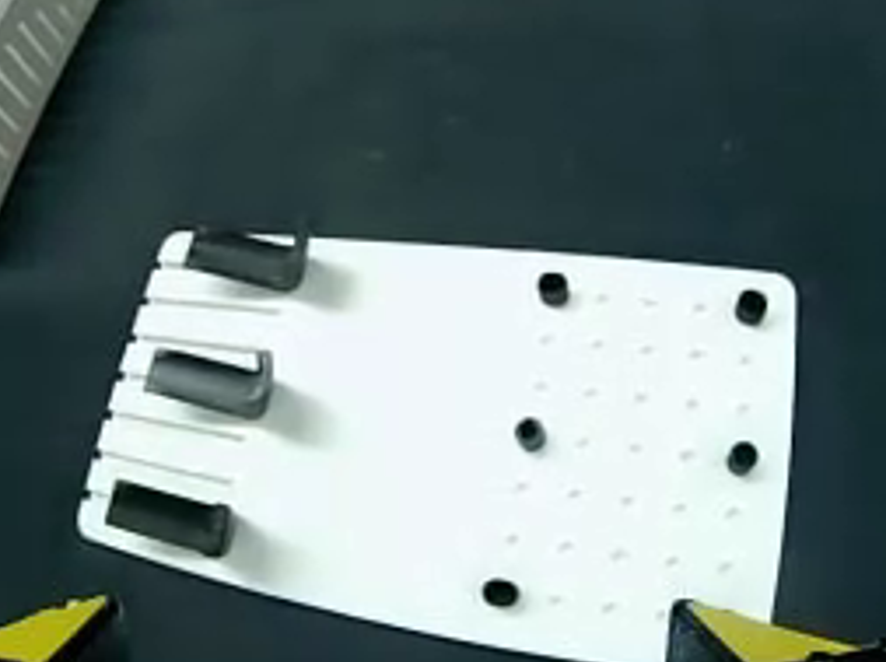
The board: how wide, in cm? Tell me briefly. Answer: It measures about 16.0 cm.
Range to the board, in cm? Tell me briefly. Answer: Depth: 28.7 cm.
